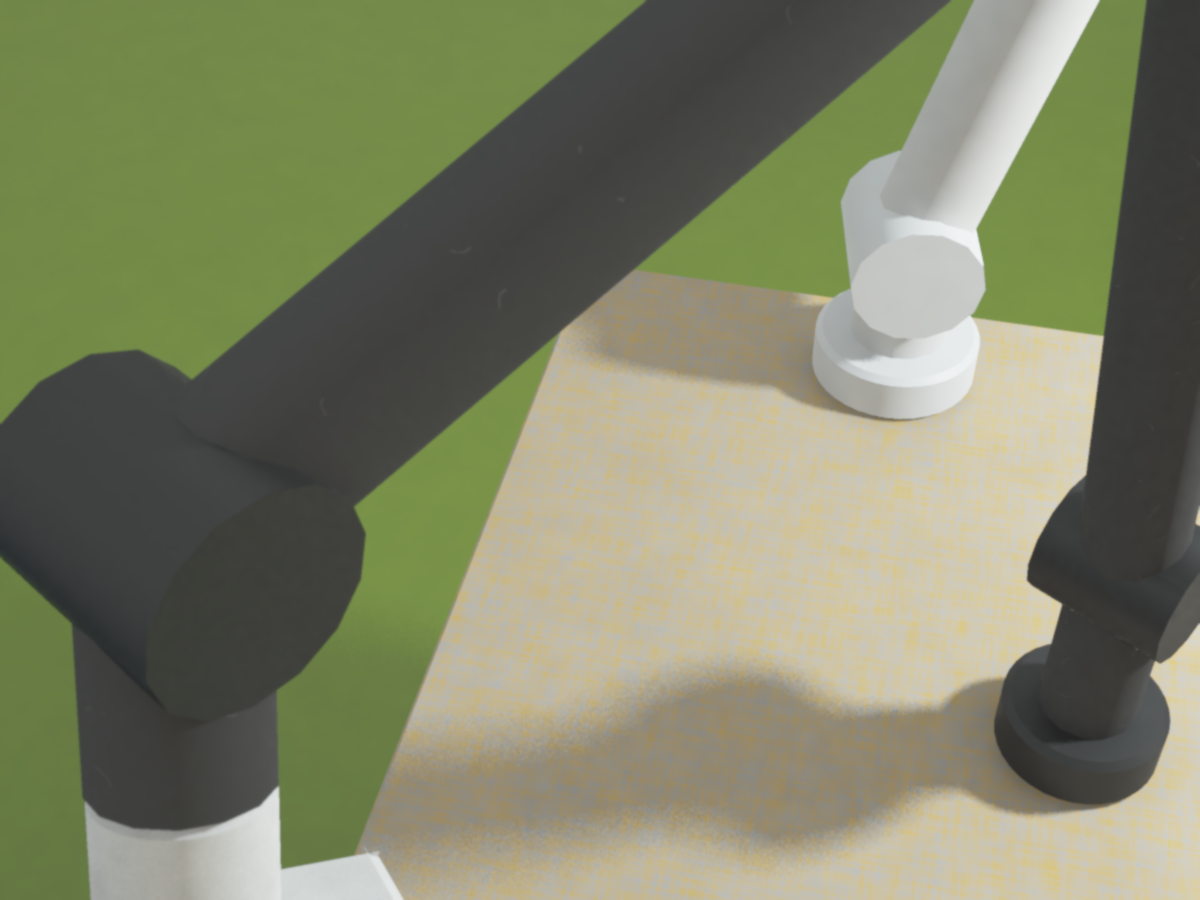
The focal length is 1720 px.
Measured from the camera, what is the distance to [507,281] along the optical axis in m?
0.41

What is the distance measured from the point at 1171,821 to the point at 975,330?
0.36 metres

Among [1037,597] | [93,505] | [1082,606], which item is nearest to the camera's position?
[93,505]

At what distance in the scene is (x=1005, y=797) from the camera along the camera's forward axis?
2.926ft

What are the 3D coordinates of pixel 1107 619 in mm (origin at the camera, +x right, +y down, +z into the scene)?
(238, 79, 805)

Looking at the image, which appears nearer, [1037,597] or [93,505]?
[93,505]

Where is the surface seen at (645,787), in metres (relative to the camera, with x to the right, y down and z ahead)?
(0.024, 0.176, 0.897)

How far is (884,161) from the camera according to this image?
3.511 ft

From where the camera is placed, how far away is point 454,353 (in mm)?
413

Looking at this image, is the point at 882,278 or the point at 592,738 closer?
the point at 592,738

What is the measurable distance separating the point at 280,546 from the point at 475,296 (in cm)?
7.5

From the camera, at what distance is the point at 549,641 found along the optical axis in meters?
0.97

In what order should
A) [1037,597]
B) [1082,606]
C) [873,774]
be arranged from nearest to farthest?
[1082,606], [873,774], [1037,597]

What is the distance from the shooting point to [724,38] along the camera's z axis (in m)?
0.42

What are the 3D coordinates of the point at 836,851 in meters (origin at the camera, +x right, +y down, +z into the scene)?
(0.119, 0.203, 0.868)

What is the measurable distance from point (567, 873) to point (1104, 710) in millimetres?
280

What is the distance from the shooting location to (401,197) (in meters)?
2.49

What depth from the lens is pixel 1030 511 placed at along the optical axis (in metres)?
1.04

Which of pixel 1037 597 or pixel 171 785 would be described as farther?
pixel 1037 597

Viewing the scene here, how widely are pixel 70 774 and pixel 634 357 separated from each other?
92.0cm

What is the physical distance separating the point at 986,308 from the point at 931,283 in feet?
4.31

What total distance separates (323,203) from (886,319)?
1.56 m

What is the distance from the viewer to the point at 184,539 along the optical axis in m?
0.39
